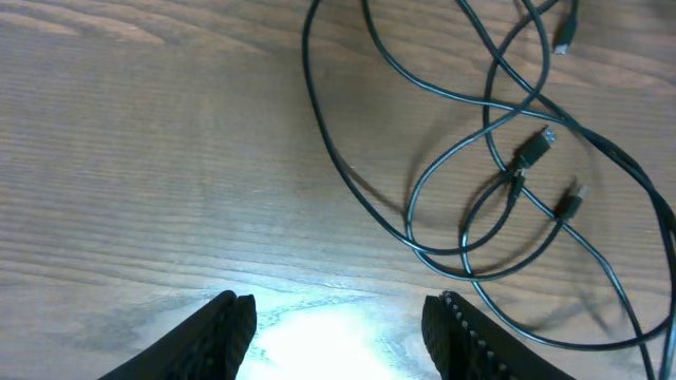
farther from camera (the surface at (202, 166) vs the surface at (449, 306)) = the surface at (202, 166)
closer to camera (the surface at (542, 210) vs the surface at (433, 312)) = the surface at (433, 312)
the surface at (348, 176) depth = 26.3 centimetres
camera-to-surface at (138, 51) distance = 25.3 centimetres
